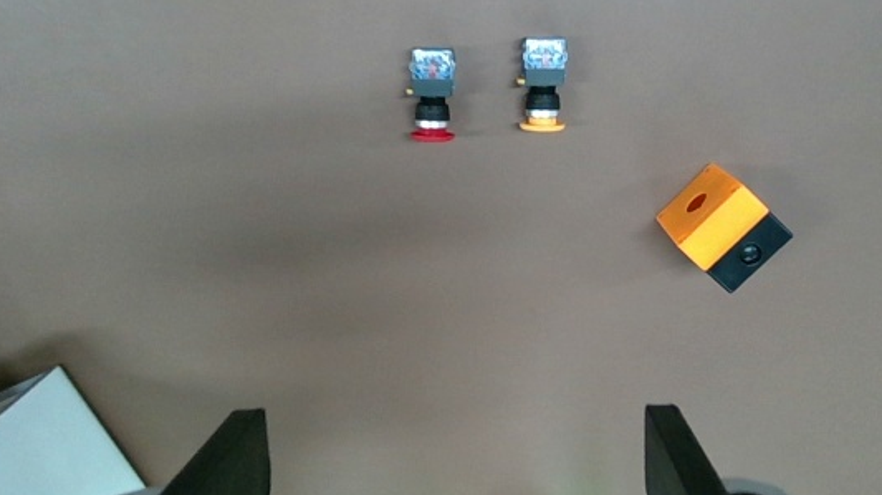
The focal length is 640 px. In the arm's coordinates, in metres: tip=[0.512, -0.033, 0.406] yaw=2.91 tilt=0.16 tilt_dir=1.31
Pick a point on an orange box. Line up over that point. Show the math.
Orange box: at (722, 225)
Going straight down, the gripper lands at: (483, 127)
Error right in the picture ≈ 0.191 m
Error up in the picture ≈ -0.070 m
Picture right, in the arm's axes = (cos(yaw), sin(yaw)) = (cos(2.91), sin(2.91)) = (-0.973, 0.230)
Picture up, in the arm's axes = (-sin(yaw), cos(yaw)) = (-0.230, -0.973)
Move = error right × picture right + error up × picture up = 0.191 × (-0.973, 0.230) + (-0.070) × (-0.230, -0.973) = (-0.170, 0.112) m
Target = tip + move = (0.512, -0.033) + (-0.170, 0.112) = (0.342, 0.079) m
Length of the move = √((-0.170)² + 0.112²) = 0.204 m
Lined up already (within 0.02 m)? 0.204 ≥ 0.02, so no
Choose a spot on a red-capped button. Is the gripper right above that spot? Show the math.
Red-capped button: at (432, 93)
Going straight down, the gripper lands at: (483, 127)
Error right in the picture ≈ -0.040 m
Error up in the picture ≈ 0.034 m
Picture right, in the arm's axes = (cos(yaw), sin(yaw)) = (cos(2.91), sin(2.91)) = (-0.973, 0.230)
Picture up, in the arm's axes = (-sin(yaw), cos(yaw)) = (-0.230, -0.973)
Move = error right × picture right + error up × picture up = -0.040 × (-0.973, 0.230) + 0.034 × (-0.230, -0.973) = (0.031, -0.042) m
Target = tip + move = (0.512, -0.033) + (0.031, -0.042) = (0.543, -0.075) m
Length of the move = √(0.031² + (-0.042)²) = 0.052 m
Lined up (within 0.02 m)? 0.052 ≥ 0.02, so no
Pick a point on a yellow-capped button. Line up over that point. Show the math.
Yellow-capped button: at (541, 86)
Going straight down, the gripper lands at: (483, 127)
Error right in the picture ≈ 0.050 m
Error up in the picture ≈ 0.036 m
Picture right, in the arm's axes = (cos(yaw), sin(yaw)) = (cos(2.91), sin(2.91)) = (-0.973, 0.230)
Picture up, in the arm's axes = (-sin(yaw), cos(yaw)) = (-0.230, -0.973)
Move = error right × picture right + error up × picture up = 0.050 × (-0.973, 0.230) + 0.036 × (-0.230, -0.973) = (-0.057, -0.024) m
Target = tip + move = (0.512, -0.033) + (-0.057, -0.024) = (0.455, -0.057) m
Length of the move = √((-0.057)² + (-0.024)²) = 0.062 m
Lined up already (within 0.02 m)? 0.062 ≥ 0.02, so no
